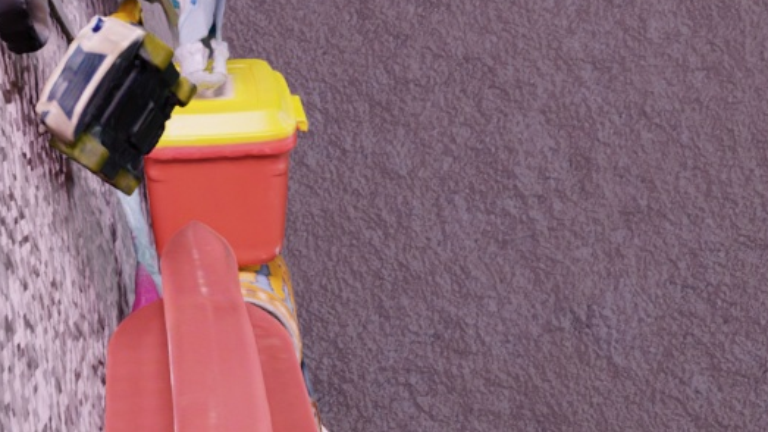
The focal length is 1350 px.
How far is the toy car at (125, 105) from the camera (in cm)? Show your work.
Endpoints: (153, 33), (74, 162)
Actual size ≈ 4.5 cm
Size in pixels = sqrt((153 - 74)^2 + (162 - 33)^2) = 151 px
Distance from the camera = focal length * actual size / size in pixels = 1350 * 4.5 / 151 = 40.2 cm
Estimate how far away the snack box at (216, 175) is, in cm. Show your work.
Endpoints: (241, 58), (241, 266)
Actual size ≈ 9.8 cm
Size in pixels = 266 - 58 = 208 px
Distance from the camera = focal length * actual size / size in pixels = 1350 * 9.8 / 208 = 63.6 cm
